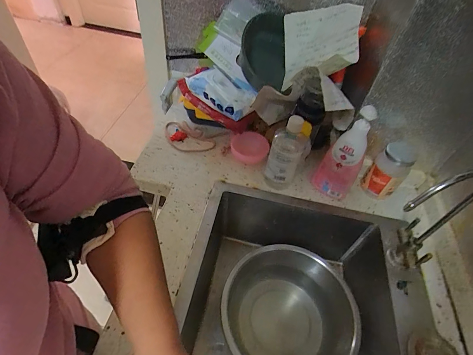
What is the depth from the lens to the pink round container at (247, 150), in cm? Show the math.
Edge pixels: (230, 147), (269, 147)
Real size parallel to the image plane ≈ 9.6 cm
Size in the image = 269 − 230 = 39 px
Focal length ≈ 280 px
Depth = focal length × real size / size in the image = 280 × 9.6 / 39 = 68.9 cm
